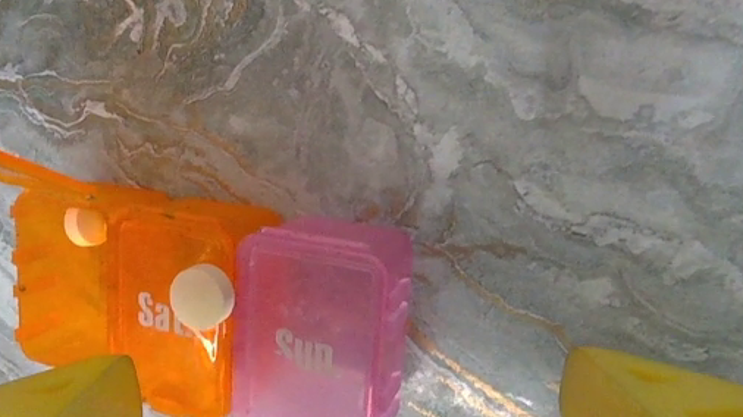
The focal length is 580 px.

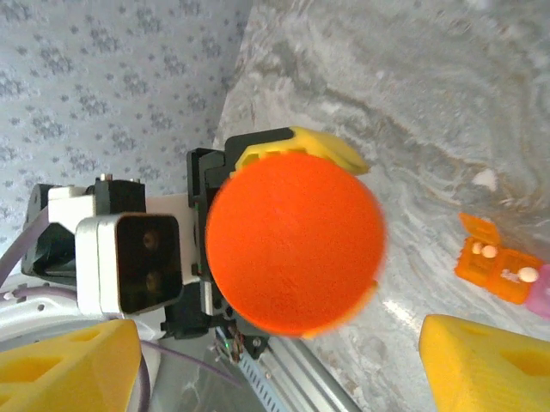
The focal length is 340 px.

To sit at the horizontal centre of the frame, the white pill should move left.
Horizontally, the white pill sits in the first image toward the left.
